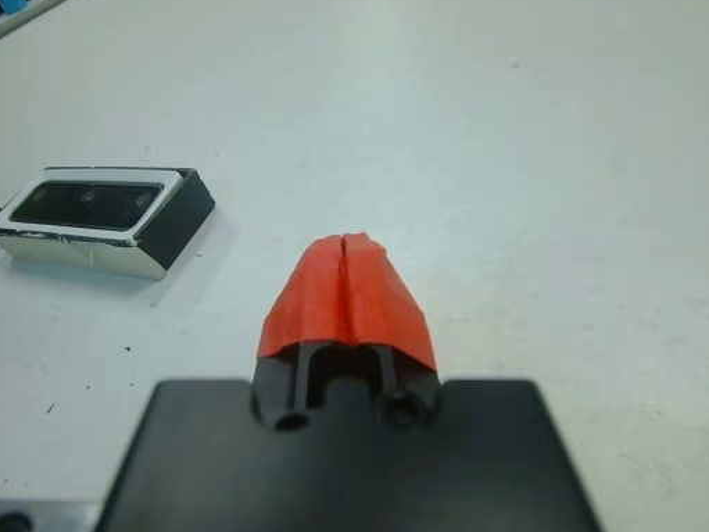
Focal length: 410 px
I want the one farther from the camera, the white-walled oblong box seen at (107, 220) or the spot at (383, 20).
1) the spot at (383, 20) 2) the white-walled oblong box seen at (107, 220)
1) the spot at (383, 20)
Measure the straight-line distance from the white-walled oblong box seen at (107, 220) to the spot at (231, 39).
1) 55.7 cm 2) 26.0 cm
2) 26.0 cm
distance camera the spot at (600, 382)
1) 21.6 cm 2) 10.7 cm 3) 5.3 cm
2) 10.7 cm
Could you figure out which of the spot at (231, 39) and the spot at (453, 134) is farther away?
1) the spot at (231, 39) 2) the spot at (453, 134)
1) the spot at (231, 39)
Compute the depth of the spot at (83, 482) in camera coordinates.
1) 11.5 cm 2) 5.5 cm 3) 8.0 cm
1) 11.5 cm
